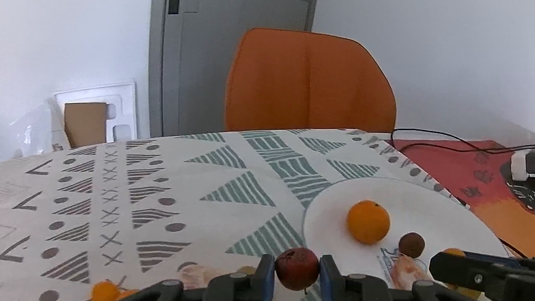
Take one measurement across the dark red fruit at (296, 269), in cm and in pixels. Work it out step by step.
Real size ≈ 2.0 cm
Opposite edges: (295, 247), (298, 290)
Size in the image = √((298 - 295)² + (290 - 247)²) = 43 px
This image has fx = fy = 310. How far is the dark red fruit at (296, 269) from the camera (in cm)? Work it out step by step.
Depth = focal length · real size / size in the image = 310 · 2.0 / 43 = 14.4 cm
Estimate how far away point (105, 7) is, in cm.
108.8
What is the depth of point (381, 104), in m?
0.806
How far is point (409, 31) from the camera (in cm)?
101.7
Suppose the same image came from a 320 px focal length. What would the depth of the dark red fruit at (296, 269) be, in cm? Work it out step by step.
Depth = focal length · real size / size in the image = 320 · 2.0 / 43 = 14.9 cm
